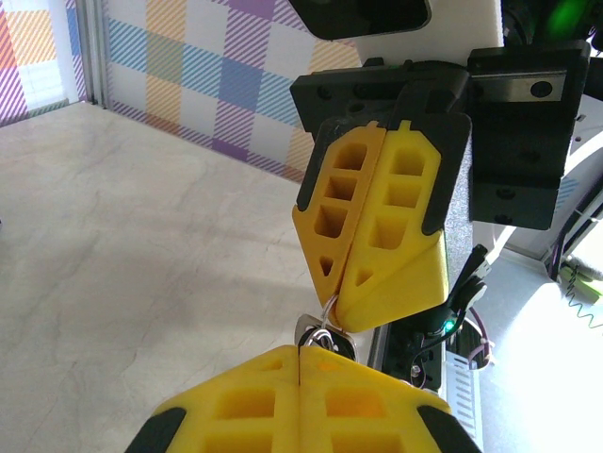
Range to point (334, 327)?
Around 11.2 cm

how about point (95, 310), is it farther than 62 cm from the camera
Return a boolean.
False

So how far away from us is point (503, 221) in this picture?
Around 15.1 cm

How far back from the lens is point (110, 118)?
Around 76.8 cm

